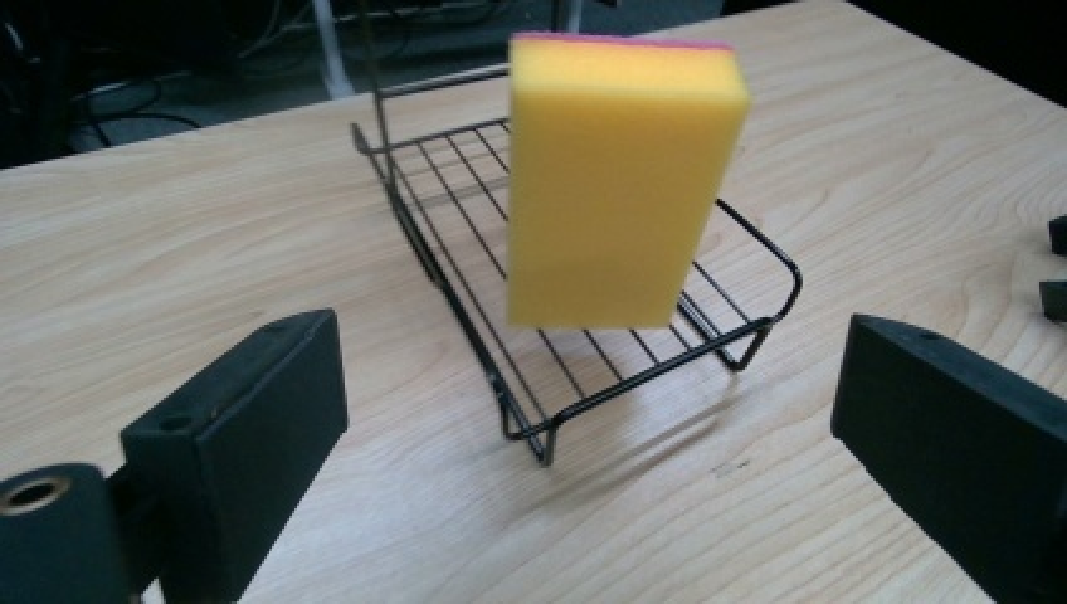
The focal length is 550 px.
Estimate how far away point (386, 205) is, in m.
0.327
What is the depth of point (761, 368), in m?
0.269
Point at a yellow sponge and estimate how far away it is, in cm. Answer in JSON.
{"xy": [627, 106], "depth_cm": 15.7}
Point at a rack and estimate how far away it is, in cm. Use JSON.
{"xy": [549, 368], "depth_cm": 26.2}
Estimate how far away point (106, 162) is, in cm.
33.6
